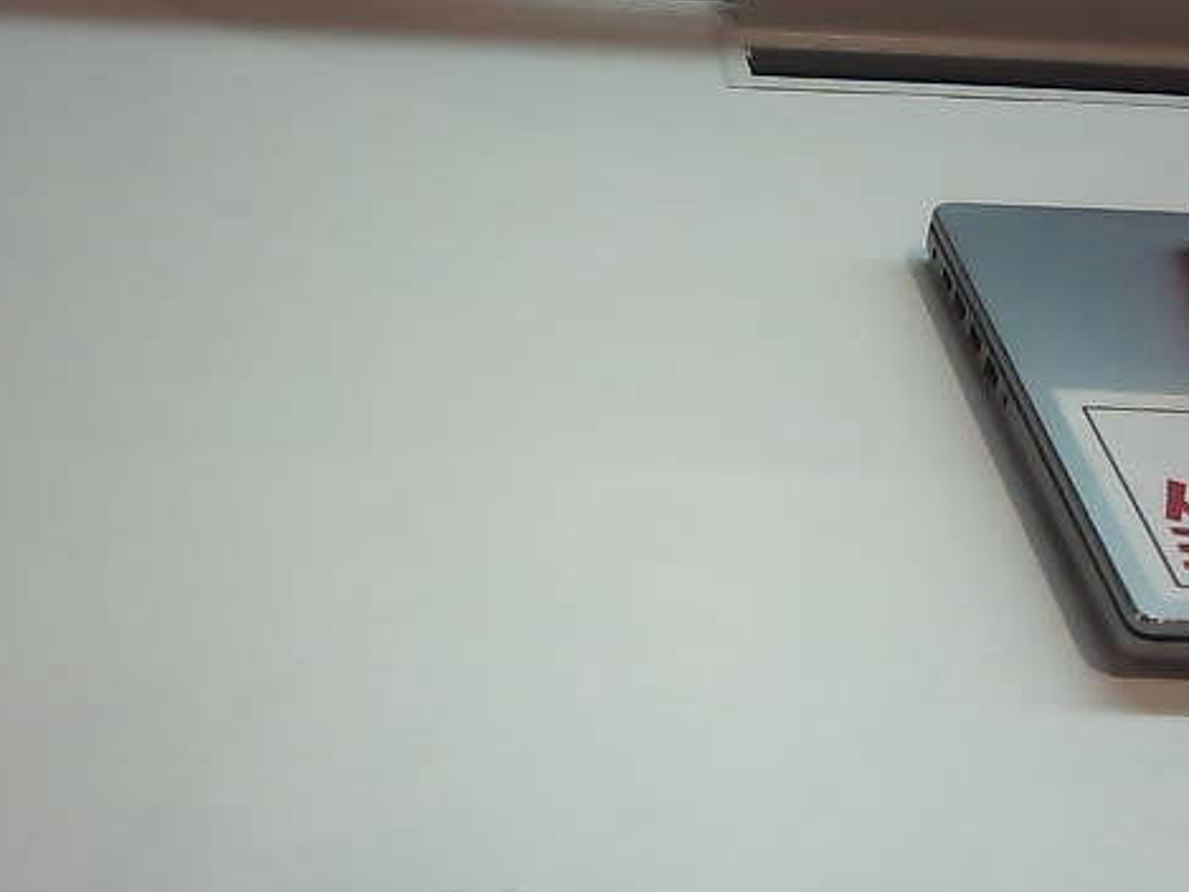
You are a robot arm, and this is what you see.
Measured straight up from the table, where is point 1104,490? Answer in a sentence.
Measured up from the table, point 1104,490 is at 0.8 inches.
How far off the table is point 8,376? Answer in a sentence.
Measured up from the table, point 8,376 is at 0.0 inches.
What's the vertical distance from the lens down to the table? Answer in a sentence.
The lens's height over the table is 8.1 inches.
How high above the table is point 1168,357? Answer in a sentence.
Measured up from the table, point 1168,357 is at 0.9 inches.
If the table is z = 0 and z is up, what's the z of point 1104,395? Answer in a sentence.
Measured up from the table, point 1104,395 is at 0.9 inches.
